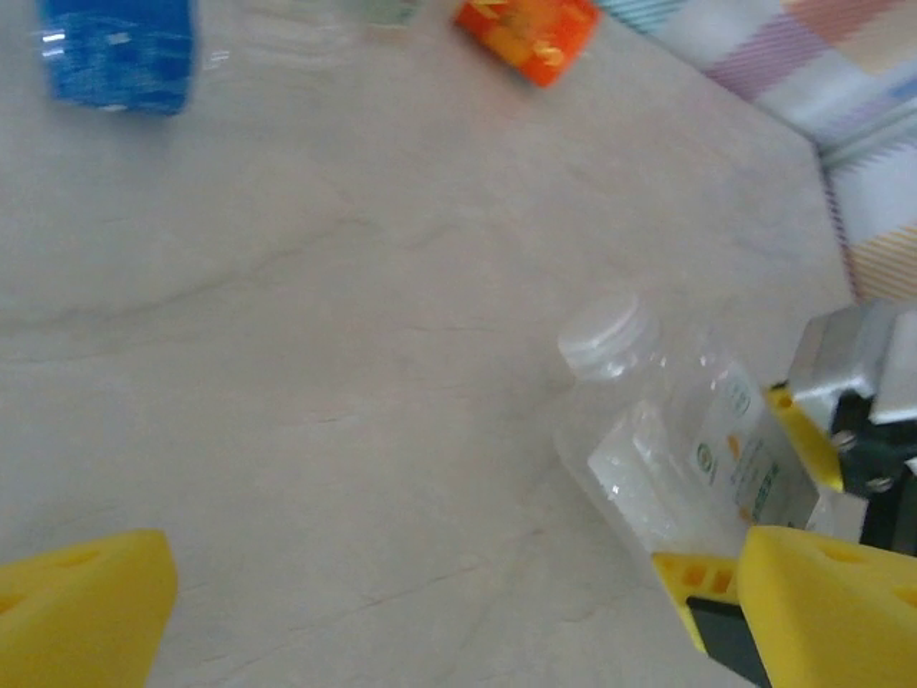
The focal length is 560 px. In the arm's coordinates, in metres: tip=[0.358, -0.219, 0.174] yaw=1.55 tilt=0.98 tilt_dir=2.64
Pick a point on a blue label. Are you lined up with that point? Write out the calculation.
Blue label: pixel (112, 53)
Going straight down, the gripper lands at: (224, 562)
Offset right in the picture ≈ -0.072 m
Offset up in the picture ≈ 0.164 m
Picture right, in the arm's axes = (cos(yaw), sin(yaw)) = (cos(1.55), sin(1.55)) = (0.021, 1.000)
Picture up, in the arm's axes = (-sin(yaw), cos(yaw)) = (-1.000, 0.021)
Move = offset right × picture right + offset up × picture up = -0.072 × (0.021, 1.000) + 0.164 × (-1.000, 0.021) = (-0.166, -0.069) m
New position = tip + move = (0.358, -0.219) + (-0.166, -0.069) = (0.192, -0.288) m
Distance to move = √((-0.166)² + (-0.069)²) = 0.180 m
Lined up (within 0.02 m)? 0.180 ≥ 0.02, so no
